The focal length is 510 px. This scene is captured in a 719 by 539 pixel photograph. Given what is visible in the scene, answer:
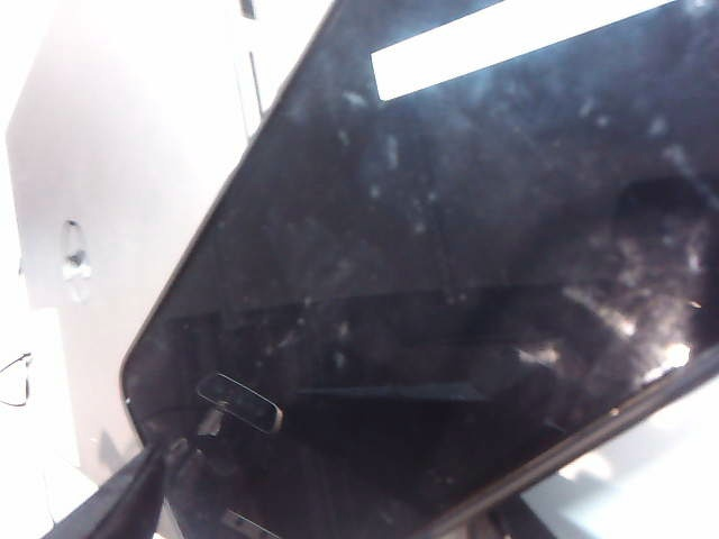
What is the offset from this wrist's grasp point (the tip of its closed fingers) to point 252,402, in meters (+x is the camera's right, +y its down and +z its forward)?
(-0.016, -0.008, 0.014)

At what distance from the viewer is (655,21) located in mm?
60

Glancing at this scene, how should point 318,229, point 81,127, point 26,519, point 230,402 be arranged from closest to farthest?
point 318,229, point 230,402, point 81,127, point 26,519

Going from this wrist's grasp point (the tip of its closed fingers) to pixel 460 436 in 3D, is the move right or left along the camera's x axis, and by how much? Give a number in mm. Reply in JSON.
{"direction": "right", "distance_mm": 24}

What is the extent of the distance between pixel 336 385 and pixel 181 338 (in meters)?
0.052

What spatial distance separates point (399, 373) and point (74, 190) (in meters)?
0.188

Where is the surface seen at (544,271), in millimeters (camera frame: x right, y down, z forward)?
(24, 0, 70)

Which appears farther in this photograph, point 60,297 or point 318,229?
point 60,297

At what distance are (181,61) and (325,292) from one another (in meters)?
0.081

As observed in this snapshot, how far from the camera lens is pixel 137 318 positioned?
0.179m

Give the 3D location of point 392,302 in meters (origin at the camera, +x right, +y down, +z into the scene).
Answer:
(0.004, 0.006, 0.085)

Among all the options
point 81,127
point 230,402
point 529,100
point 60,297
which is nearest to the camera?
point 529,100

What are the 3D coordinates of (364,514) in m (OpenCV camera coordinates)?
(0.000, 0.045, 0.093)

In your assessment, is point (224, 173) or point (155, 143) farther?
point (155, 143)

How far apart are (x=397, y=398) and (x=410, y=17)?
0.201ft

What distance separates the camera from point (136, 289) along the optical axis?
176 millimetres

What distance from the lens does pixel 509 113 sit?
0.071 meters

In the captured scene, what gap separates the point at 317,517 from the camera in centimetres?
10.1

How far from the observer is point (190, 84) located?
13.1 cm

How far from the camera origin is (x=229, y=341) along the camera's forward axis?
0.114 meters

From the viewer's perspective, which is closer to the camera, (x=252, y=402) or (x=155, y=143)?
(x=252, y=402)

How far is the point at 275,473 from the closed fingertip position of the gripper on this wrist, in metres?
0.016

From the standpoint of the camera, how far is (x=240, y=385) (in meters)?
0.112

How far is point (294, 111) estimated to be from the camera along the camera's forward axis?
0.315 ft

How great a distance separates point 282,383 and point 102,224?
0.129 metres

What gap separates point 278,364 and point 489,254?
0.169 feet

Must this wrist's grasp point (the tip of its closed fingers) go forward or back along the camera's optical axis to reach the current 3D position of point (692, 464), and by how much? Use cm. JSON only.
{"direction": "back", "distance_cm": 2.3}
